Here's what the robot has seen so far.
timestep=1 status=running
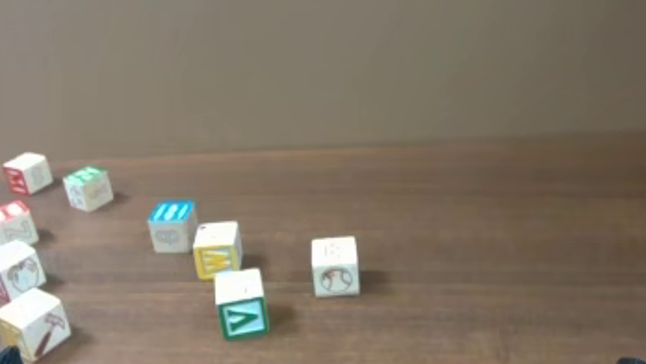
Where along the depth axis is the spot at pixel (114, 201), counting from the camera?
22.2 inches
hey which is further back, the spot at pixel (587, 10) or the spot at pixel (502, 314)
the spot at pixel (587, 10)
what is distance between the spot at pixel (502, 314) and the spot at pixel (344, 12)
12.7 inches
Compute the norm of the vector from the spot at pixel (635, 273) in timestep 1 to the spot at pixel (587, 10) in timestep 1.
10.5 inches
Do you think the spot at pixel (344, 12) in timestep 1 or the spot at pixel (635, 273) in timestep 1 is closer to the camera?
the spot at pixel (635, 273) in timestep 1
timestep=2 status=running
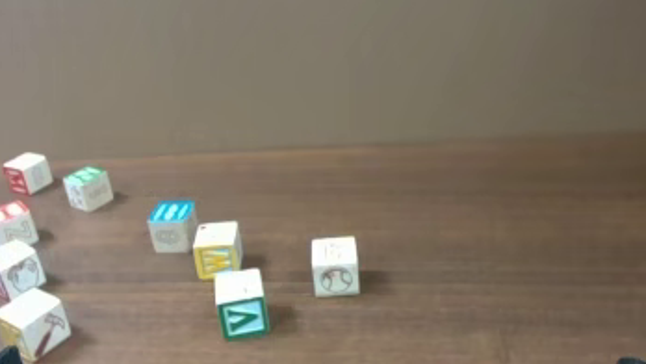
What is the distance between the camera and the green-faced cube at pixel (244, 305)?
14.6 inches
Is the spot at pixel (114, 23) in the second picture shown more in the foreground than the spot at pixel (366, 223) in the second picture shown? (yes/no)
no
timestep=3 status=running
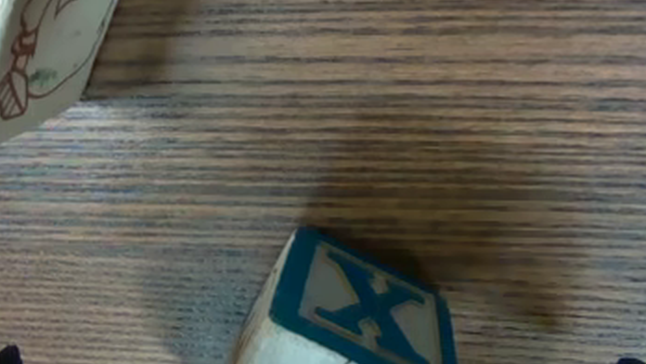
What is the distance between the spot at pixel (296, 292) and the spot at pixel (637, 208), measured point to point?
2.2 inches
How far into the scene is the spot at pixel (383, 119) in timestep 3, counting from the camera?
3.8 inches
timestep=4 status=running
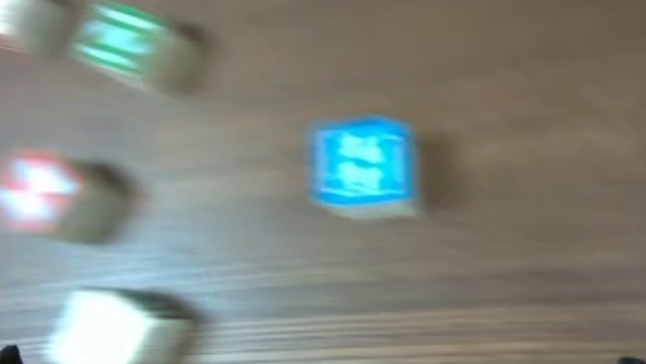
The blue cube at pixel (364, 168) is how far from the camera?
8.8 inches
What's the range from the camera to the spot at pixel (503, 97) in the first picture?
23.4 inches
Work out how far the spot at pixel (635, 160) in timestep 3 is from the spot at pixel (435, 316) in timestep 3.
1.6 inches
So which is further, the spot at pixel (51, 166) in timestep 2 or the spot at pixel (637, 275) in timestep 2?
the spot at pixel (51, 166) in timestep 2
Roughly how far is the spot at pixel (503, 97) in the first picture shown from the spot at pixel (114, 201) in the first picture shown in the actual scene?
15.3 inches
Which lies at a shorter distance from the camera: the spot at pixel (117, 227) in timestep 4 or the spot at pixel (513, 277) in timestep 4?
the spot at pixel (513, 277) in timestep 4
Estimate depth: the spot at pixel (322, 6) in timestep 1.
22.3 inches
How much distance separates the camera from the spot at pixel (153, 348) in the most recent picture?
9.7 inches
